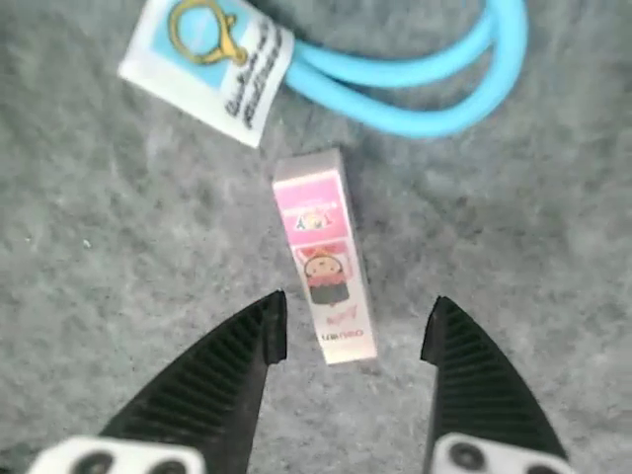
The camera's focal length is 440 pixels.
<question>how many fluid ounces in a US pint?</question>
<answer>16 fluid ounces</answer>
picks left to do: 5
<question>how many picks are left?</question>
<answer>5 picks</answer>
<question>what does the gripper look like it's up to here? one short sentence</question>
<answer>It seems to be lining up to grasp the small pink and white block between its jaws.</answer>
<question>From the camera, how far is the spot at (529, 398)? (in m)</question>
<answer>0.091 meters.</answer>
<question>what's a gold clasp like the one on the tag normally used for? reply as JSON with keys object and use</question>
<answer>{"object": "gold clasp", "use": "clipping things such as keys or a strap together"}</answer>
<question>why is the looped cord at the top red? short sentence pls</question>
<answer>The looped cord isn't red, it's light blue.</answer>
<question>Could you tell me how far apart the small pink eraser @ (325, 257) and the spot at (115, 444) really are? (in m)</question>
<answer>0.058 meters.</answer>
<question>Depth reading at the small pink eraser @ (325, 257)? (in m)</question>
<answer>0.110 meters.</answer>
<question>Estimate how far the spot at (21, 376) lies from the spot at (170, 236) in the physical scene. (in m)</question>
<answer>0.084 meters.</answer>
